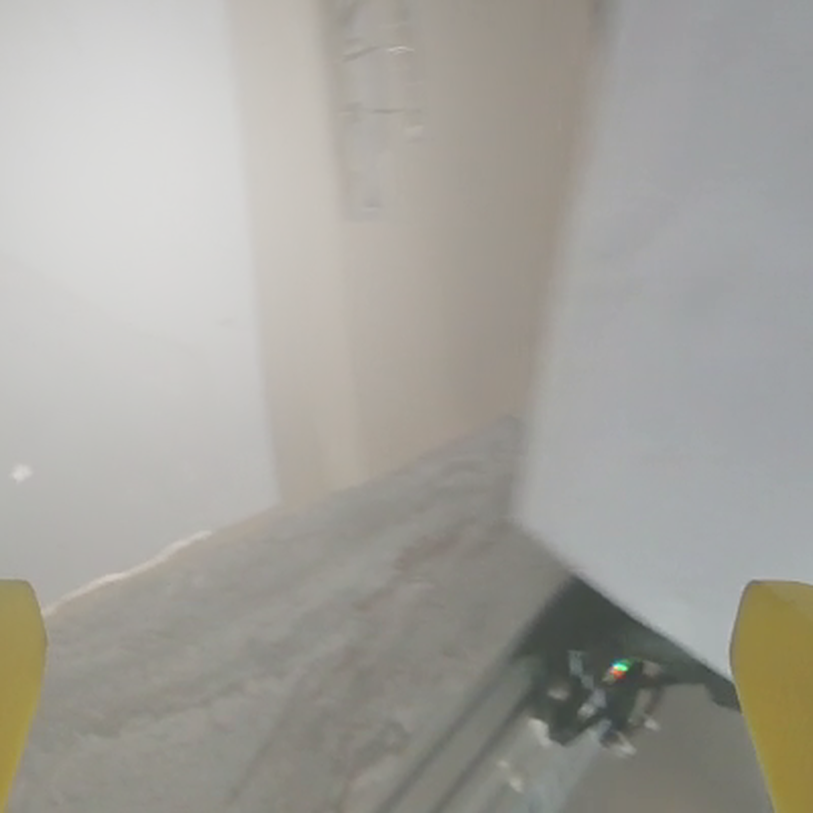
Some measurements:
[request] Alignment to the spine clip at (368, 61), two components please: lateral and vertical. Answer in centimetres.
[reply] left 0.7, then up 2.8
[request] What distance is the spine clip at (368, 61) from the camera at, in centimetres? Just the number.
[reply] 32.9
